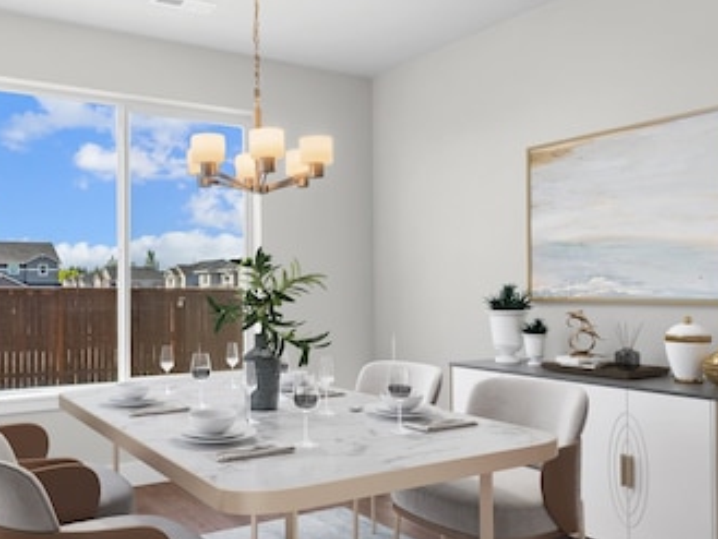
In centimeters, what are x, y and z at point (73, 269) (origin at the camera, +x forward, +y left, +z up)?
(430, 174, 0)

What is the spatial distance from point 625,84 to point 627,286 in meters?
0.99

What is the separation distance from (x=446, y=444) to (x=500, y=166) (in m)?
2.69

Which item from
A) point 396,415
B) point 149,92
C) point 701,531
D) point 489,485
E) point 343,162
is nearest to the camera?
point 489,485

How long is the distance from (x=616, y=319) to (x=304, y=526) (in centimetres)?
186

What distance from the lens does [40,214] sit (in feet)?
13.8

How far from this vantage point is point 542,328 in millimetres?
3911

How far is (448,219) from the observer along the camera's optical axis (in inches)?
188

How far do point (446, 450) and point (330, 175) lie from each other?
11.5 feet

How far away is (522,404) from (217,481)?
1508 millimetres

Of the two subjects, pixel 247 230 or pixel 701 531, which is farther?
pixel 247 230

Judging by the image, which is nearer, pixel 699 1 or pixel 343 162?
pixel 699 1

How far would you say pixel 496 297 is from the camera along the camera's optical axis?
169 inches

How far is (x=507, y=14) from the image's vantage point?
170 inches

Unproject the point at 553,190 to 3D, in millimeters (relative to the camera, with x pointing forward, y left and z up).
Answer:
(4084, -1023, 412)

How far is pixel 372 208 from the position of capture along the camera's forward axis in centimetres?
544

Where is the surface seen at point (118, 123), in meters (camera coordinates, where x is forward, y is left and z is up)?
(4.47, 1.49, 0.90)

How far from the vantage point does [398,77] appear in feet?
17.2

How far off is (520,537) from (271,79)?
141 inches

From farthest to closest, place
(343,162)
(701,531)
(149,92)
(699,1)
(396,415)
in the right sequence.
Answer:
1. (343,162)
2. (149,92)
3. (699,1)
4. (701,531)
5. (396,415)

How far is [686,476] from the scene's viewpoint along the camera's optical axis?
9.70 feet

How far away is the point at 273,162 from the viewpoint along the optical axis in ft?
8.87

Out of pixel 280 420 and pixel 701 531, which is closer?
pixel 280 420
